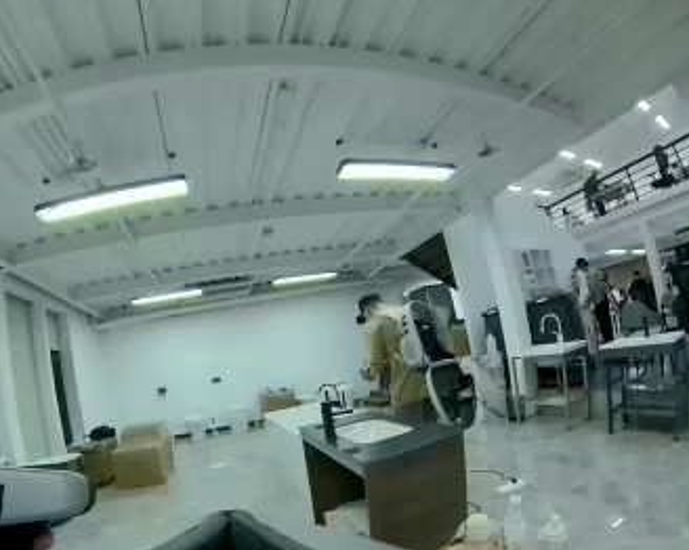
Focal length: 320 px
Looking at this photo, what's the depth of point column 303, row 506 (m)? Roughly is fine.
1.97 meters.
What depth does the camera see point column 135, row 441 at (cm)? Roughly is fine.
275 centimeters.
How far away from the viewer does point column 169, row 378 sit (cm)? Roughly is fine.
421 centimeters.
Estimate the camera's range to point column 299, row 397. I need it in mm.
4865 millimeters.
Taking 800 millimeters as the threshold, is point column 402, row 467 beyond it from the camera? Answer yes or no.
Yes.
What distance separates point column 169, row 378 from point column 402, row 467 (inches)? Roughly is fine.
173 inches.
